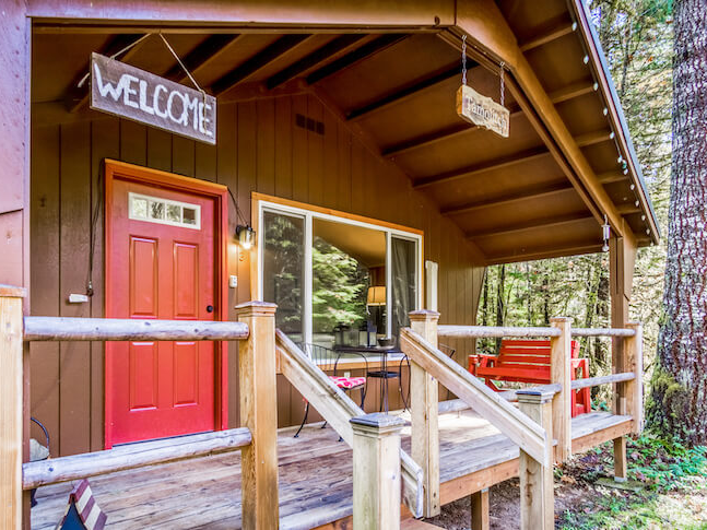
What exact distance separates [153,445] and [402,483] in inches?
34.7

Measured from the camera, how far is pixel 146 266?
3.58 meters

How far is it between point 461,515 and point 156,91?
14.1 ft

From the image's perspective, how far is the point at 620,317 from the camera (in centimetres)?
524

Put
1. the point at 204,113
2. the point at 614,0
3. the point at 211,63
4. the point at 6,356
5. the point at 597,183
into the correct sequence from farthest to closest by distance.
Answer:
the point at 614,0 → the point at 597,183 → the point at 211,63 → the point at 204,113 → the point at 6,356

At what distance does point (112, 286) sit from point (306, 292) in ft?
5.57

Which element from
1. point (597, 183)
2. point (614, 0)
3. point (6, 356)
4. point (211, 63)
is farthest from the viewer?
point (614, 0)

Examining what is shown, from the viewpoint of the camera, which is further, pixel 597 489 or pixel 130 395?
pixel 597 489

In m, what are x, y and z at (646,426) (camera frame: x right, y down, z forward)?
(3.13, 1.73, 5.60)

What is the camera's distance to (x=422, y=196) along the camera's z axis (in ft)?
19.5

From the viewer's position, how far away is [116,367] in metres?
3.37

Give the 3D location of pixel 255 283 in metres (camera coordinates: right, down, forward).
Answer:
(-0.79, 0.15, 4.15)

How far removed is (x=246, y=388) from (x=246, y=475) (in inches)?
12.9

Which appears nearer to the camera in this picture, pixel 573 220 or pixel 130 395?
pixel 130 395

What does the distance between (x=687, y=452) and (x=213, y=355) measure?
4657 mm

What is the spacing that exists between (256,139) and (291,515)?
3.02 metres

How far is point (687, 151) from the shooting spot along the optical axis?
5537mm

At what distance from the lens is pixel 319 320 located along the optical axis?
4.70 m

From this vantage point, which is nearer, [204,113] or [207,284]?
[204,113]

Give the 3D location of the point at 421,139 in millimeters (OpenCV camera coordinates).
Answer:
(671, -1244, 5163)

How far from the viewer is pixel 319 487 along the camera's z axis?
8.86 feet

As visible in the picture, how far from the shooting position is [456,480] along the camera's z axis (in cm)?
293

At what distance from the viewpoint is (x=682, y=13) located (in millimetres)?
5608
